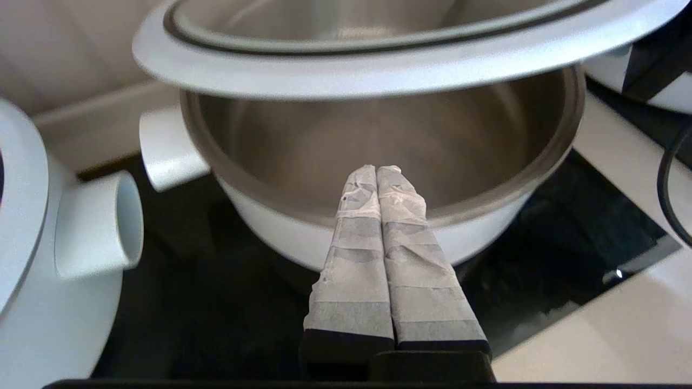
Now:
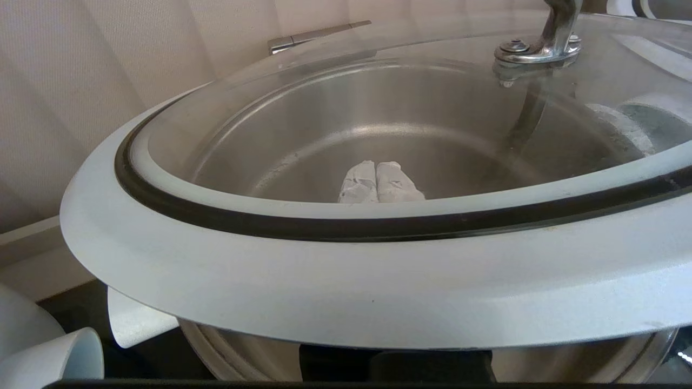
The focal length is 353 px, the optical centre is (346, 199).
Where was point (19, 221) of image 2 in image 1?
[39, 112]
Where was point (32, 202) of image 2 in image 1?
[48, 94]
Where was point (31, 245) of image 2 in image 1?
[54, 132]
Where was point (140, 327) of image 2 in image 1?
[173, 166]
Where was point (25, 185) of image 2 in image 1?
[42, 76]
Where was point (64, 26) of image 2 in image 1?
out of view
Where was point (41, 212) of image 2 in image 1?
[57, 104]
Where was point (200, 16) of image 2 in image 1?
out of view
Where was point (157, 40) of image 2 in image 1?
out of view
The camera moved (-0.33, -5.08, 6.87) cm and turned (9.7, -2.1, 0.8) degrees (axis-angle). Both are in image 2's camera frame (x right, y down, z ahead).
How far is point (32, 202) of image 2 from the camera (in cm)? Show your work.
Match in image 1: (48, 94)
Lens distortion: small
With the camera's turn undone = (48, 94) rotated by (-9.7, 2.1, -0.8) degrees = (78, 162)
Shift in x = 78 - 32 = 46 px
Pixels from centre = 78 - 346 = -268 px
Depth = (focal length * move right - pixels from centre * move ahead) / shift = (353 * (-0.33) - (-268) * 6.87) / 46 = (-116.49 - (-1841.16)) / 46 = 1724.67 / 46 = 37.5 cm
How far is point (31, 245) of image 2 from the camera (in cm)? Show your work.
Match in image 1: (54, 132)
Lens distortion: small
With the camera's turn undone = (54, 132) rotated by (-9.7, 2.1, -0.8) degrees = (79, 197)
Shift in x = 79 - 31 = 48 px
Pixels from centre = 79 - 346 = -267 px
Depth = (focal length * move right - pixels from centre * move ahead) / shift = (353 * (-0.33) - (-267) * 6.87) / 48 = (-116.49 - (-1834.29)) / 48 = 1717.8 / 48 = 35.8 cm
